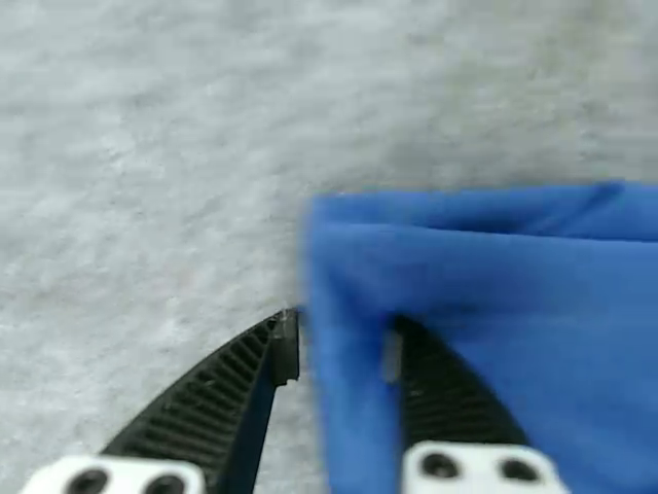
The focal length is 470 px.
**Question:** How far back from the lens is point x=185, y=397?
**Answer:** About 3.6 inches from the camera.

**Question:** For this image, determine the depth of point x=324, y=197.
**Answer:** Looks like 3.9 inches.

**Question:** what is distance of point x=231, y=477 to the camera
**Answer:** The camera is 3.2 inches from point x=231, y=477.

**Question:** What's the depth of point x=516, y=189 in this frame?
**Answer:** It's about 3.8 inches away.

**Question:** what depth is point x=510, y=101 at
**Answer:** About 3.5 inches from the camera.

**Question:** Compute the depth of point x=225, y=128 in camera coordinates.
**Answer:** Roughly 3.6 inches.

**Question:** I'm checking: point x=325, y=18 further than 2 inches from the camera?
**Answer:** yes

